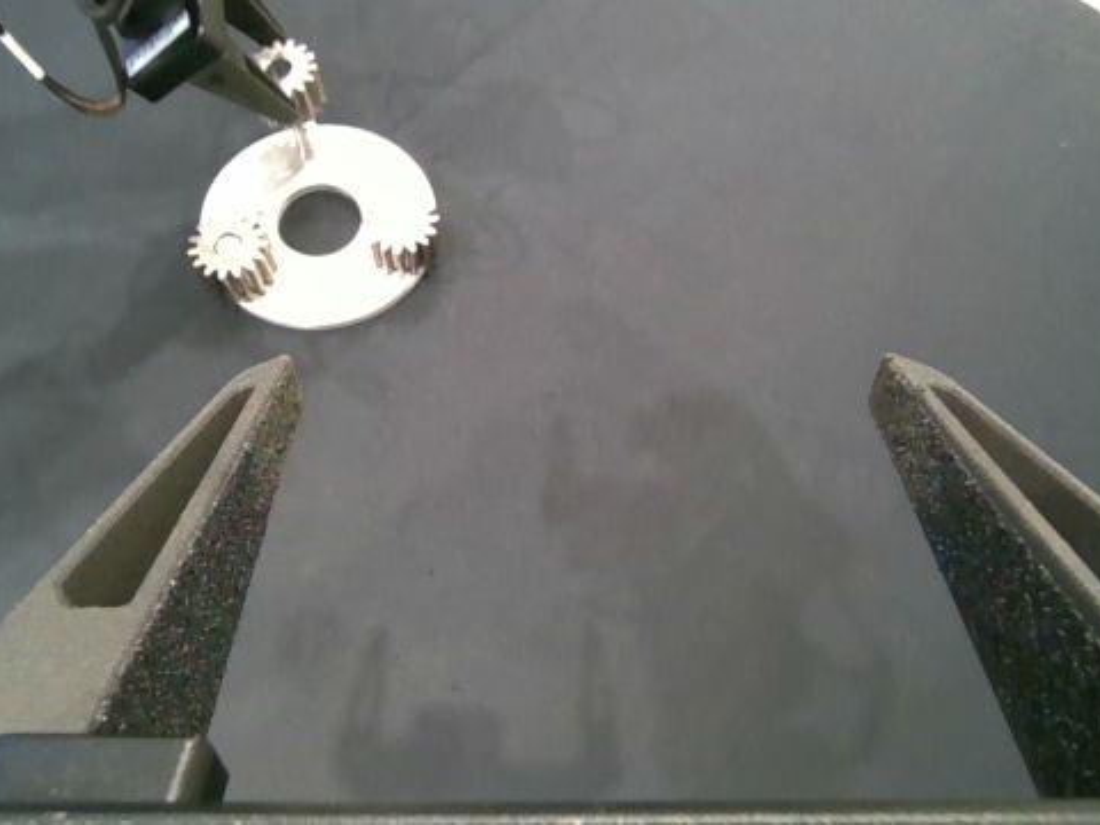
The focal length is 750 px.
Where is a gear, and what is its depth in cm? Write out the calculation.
Pixel: (228, 253)
Edge pixels: (198, 269), (271, 249)
Size in pixels = √((271 − 198)² + (269 − 249)²) = 76 px
True size ≈ 4.1 cm
Distance = focal length × true size / size in pixels = 750 × 4.1 / 76 = 40.5 cm
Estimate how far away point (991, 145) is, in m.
0.49
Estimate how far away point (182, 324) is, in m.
0.42
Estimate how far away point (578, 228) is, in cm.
45.7
